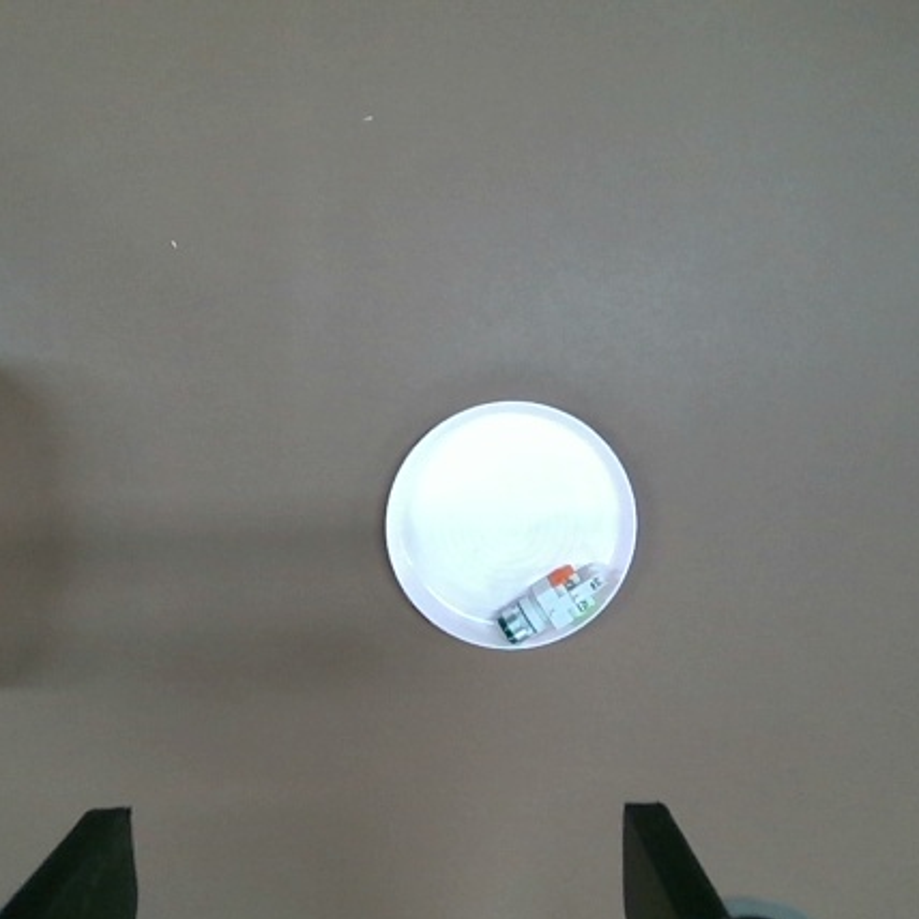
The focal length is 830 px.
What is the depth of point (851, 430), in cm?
61.6
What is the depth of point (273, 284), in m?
0.609
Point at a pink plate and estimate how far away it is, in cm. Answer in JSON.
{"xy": [509, 503], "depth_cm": 62.5}
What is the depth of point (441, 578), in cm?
63.4
